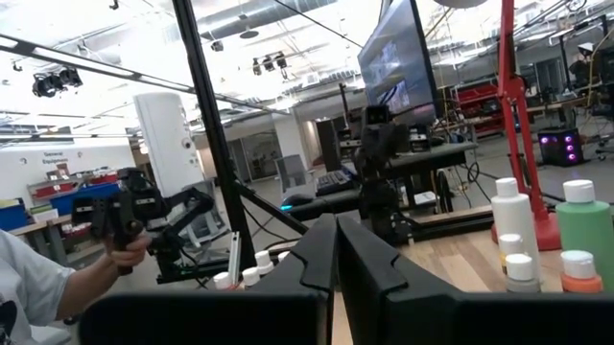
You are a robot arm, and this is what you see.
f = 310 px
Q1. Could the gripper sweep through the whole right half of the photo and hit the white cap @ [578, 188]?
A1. yes

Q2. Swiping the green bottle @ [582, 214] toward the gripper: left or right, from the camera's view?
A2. left

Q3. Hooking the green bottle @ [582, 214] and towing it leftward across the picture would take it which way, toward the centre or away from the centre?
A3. toward the centre

